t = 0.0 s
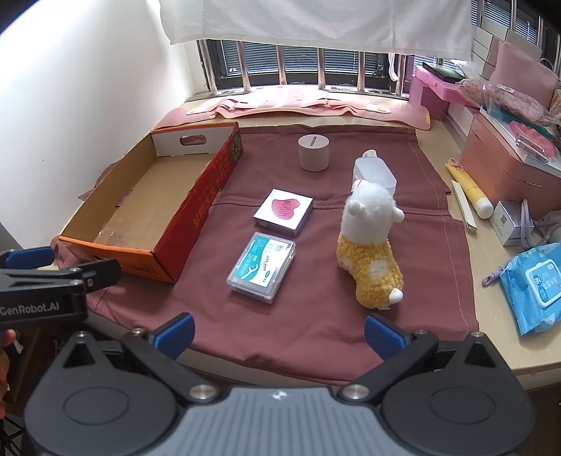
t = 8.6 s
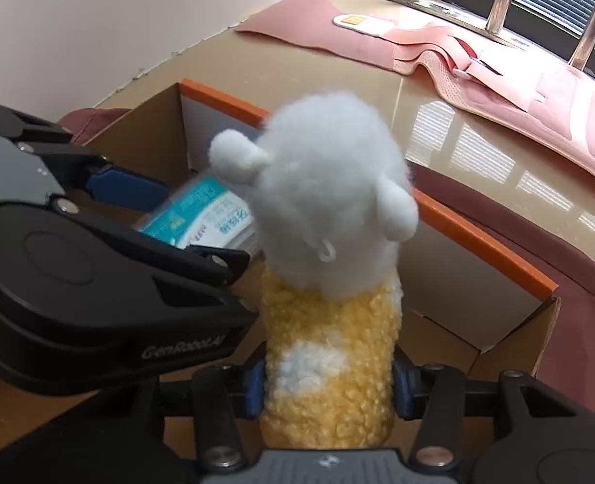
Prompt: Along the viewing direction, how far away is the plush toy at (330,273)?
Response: 10.4 centimetres.

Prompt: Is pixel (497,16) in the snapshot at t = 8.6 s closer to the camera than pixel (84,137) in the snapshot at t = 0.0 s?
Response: Yes.

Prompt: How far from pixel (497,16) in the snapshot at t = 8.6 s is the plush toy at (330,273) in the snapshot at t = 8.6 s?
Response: 50.8 centimetres.

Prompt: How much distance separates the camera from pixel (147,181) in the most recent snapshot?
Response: 17.5 centimetres.

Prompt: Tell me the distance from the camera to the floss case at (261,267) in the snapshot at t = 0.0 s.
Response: 31.2 centimetres.

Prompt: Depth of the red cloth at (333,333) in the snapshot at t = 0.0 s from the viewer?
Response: 27.6 centimetres.

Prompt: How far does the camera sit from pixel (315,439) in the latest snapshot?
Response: 9.2 centimetres.

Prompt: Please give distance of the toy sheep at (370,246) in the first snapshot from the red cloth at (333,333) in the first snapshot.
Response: 10.4 centimetres.

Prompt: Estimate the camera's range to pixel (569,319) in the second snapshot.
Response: 17.7 centimetres.

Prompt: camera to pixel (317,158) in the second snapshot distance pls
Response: 8.6 centimetres.

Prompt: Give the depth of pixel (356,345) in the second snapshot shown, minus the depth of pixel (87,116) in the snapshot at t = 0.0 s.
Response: -35.0 centimetres.

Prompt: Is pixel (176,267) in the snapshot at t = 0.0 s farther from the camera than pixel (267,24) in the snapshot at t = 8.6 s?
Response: No.

